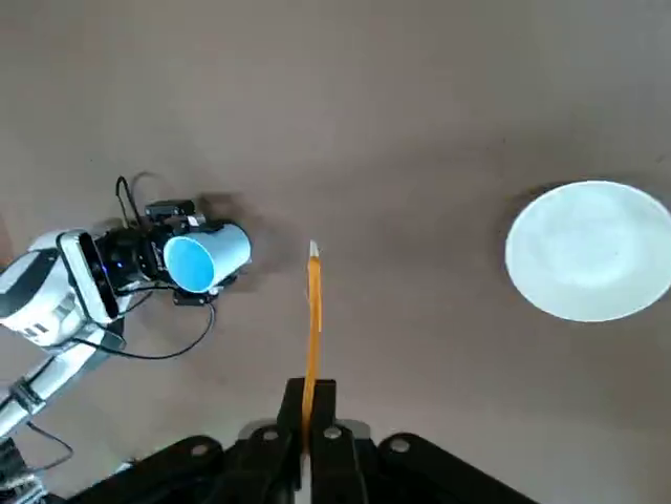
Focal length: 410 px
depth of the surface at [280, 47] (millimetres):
425
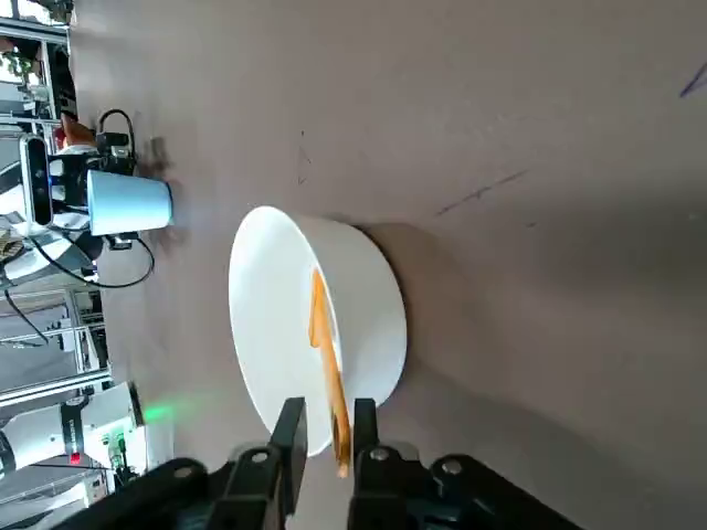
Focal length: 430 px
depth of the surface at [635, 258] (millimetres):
119
